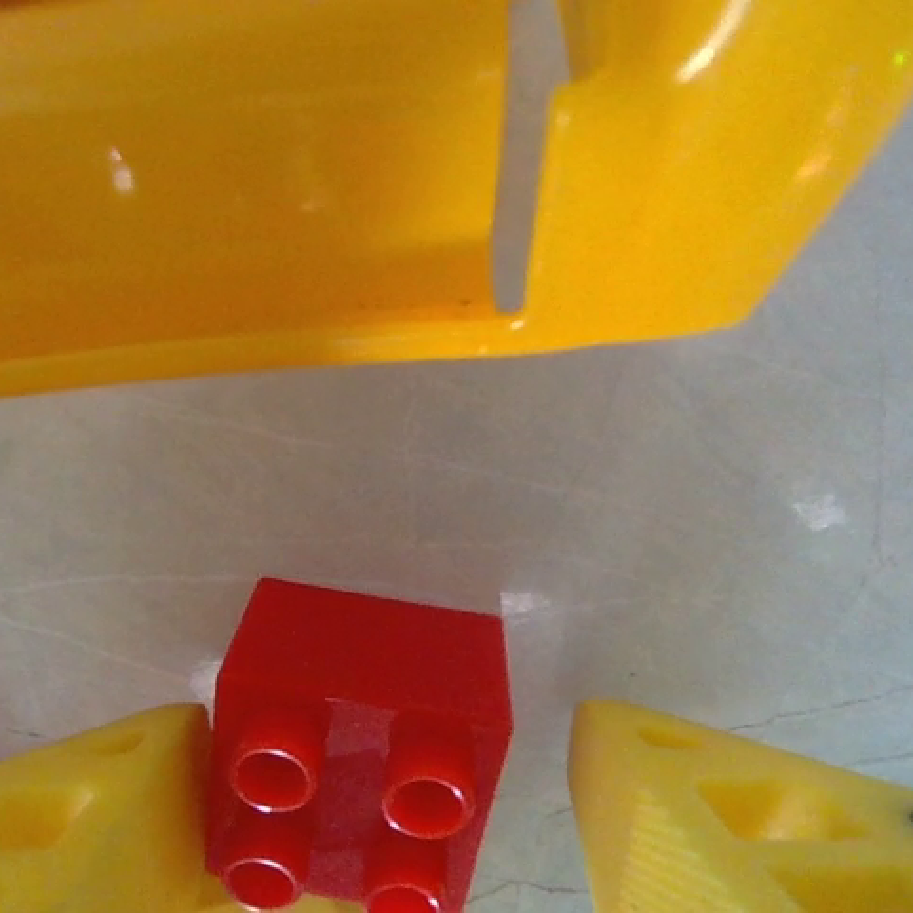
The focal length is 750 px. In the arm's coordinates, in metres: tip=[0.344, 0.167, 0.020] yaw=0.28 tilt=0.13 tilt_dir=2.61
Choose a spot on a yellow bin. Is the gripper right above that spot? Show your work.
Yellow bin: pixel (46, 194)
Where the gripper would land: (389, 741)
Gap right in the image ≈ -0.037 m
Gap up in the image ≈ 0.065 m
Image right, in the arm's axes = (cos(yaw), sin(yaw)) = (cos(0.28), sin(0.28)) = (0.961, 0.276)
Image up, in the arm's axes = (-sin(yaw), cos(yaw)) = (-0.276, 0.961)
Move = gap right × image right + gap up × image up = -0.037 × (0.961, 0.276) + 0.065 × (-0.276, 0.961) = (-0.053, 0.052) m
New position = tip + move = (0.344, 0.167) + (-0.053, 0.052) = (0.291, 0.219) m
Distance to move = √((-0.053)² + 0.052²) = 0.074 m
Lined up (within 0.02 m)? 0.074 ≥ 0.02, so no
